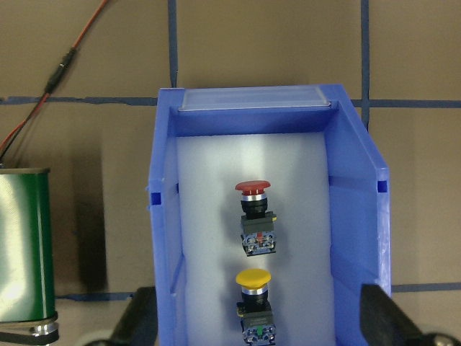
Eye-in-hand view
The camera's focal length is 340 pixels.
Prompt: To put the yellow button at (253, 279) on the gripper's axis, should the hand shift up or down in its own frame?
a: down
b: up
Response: a

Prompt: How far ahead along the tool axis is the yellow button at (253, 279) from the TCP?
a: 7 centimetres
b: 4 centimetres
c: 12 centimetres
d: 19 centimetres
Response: d

